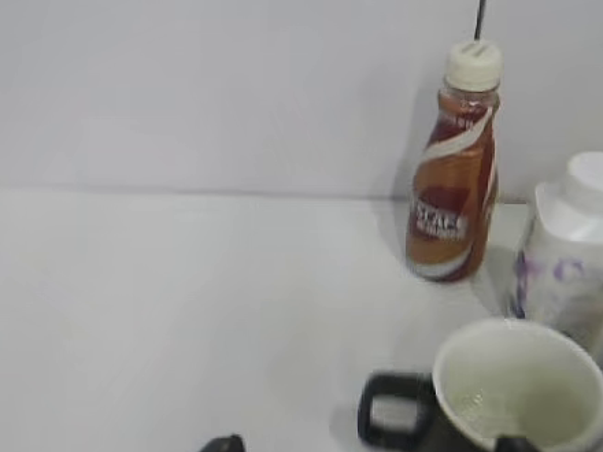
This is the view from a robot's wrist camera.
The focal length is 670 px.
Suppose the robot wants the cup at (510, 377) dead centre in its view. Should it rotate the camera left or right? -> Right
Would cropping away the left half of the photo leave the cup at (510, 377) in it? -> Yes
